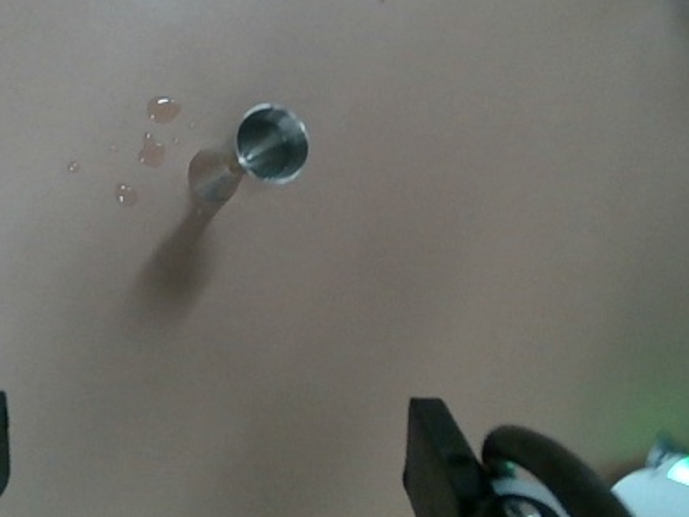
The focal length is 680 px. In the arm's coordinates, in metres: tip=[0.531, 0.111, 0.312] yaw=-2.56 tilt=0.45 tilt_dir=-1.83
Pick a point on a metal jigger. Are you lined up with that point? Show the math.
Metal jigger: pixel (216, 170)
Where the gripper would land: (79, 358)
Gap right in the picture ≈ 0.099 m
Gap up in the picture ≈ 0.136 m
Picture right, in the arm's axes = (cos(yaw), sin(yaw)) = (cos(-2.56), sin(-2.56)) = (-0.836, -0.549)
Picture up, in the arm's axes = (-sin(yaw), cos(yaw)) = (0.549, -0.836)
Move = gap right × picture right + gap up × picture up = 0.099 × (-0.836, -0.549) + 0.136 × (0.549, -0.836) = (-0.008, -0.168) m
Target = tip + move = (0.531, 0.111) + (-0.008, -0.168) = (0.523, -0.057) m
Length of the move = √((-0.008)² + (-0.168)²) = 0.168 m
Lined up (within 0.02 m)? 0.168 ≥ 0.02, so no
